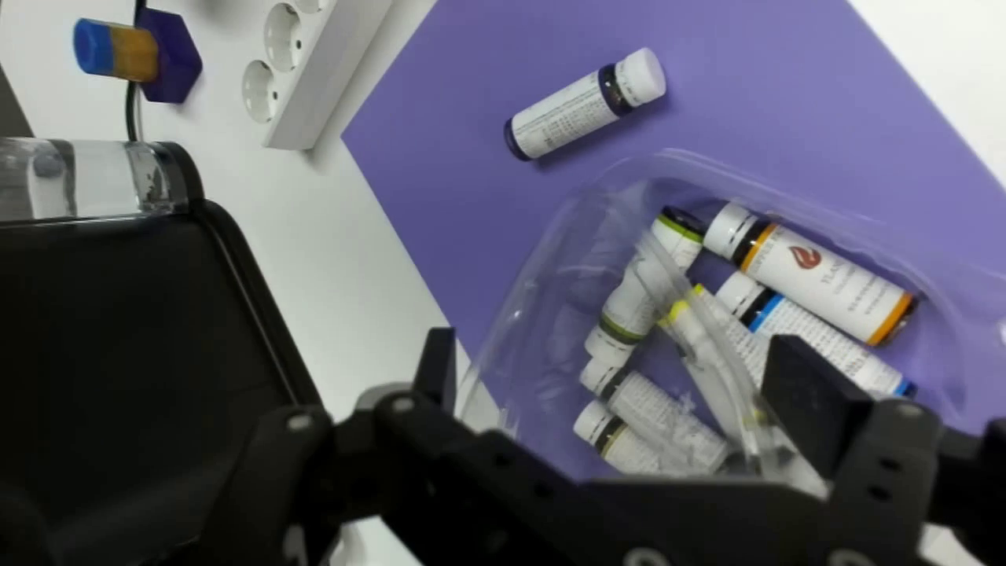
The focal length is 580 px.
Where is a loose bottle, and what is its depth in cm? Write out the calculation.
Position in the image: (586, 104)
Edges: (508, 146), (661, 67)
Span in the image = sqrt((661 - 508)^2 + (146 - 67)^2) = 172 px
True span ≈ 8.2 cm
Depth = focal length * true span / span in the image = 580 * 8.2 / 172 = 27.7 cm
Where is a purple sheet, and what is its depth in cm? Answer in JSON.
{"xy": [472, 157], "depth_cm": 34.0}
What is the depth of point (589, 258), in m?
0.305
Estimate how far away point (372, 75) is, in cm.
37.4
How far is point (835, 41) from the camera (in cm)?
22.9
